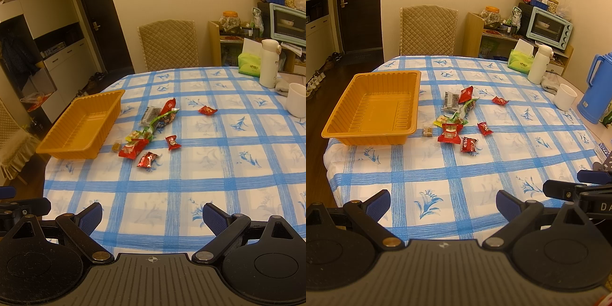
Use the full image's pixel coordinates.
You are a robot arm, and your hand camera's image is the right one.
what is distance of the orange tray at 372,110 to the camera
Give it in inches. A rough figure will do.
Looks like 18 in.

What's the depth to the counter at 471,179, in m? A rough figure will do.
The counter at 471,179 sits about 0.37 m away.

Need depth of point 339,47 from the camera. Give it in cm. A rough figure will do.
Depth: 217 cm.

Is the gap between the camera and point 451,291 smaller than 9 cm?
Yep

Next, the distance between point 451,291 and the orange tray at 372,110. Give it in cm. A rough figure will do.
Looks like 50 cm.

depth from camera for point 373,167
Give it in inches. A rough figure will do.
Estimated at 13 in.

